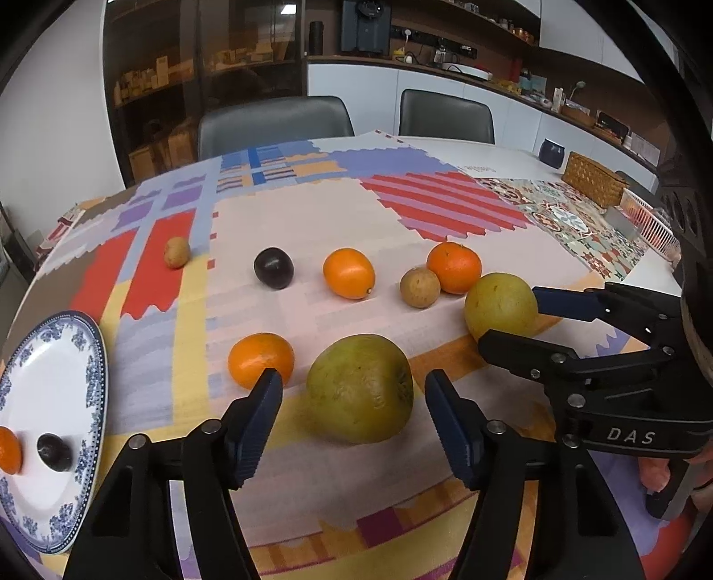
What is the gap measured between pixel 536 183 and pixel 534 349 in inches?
21.14

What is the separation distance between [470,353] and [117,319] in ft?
0.887

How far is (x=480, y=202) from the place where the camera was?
320 mm

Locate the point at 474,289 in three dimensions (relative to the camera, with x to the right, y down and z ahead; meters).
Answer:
(0.072, -0.008, 0.151)

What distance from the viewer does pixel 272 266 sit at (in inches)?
7.10

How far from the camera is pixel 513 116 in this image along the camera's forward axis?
1.139 m

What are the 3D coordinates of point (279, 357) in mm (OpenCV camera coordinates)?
(-36, 26, 128)

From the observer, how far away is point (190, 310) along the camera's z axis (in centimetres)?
17.6

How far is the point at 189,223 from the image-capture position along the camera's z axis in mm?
264

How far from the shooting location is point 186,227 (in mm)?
258

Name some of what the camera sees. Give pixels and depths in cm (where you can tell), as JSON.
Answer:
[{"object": "small brown fruit", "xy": [177, 252], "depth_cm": 19.8}, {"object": "blue-and-white plate", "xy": [54, 379]}, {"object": "dull green pear-like fruit", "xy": [360, 388], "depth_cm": 9.7}, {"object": "small orange fruit", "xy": [9, 449]}, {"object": "small dark fruit", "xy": [55, 452]}, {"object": "tablecloth", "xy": [312, 214], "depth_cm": 27.1}]

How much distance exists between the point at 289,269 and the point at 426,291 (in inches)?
3.70

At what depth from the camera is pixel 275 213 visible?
273mm

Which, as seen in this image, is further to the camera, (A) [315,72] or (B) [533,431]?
(A) [315,72]

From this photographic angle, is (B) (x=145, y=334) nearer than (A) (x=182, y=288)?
Yes

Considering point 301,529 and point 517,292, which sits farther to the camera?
point 517,292

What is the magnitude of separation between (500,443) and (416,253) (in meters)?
0.185

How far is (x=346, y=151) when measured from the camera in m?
0.450
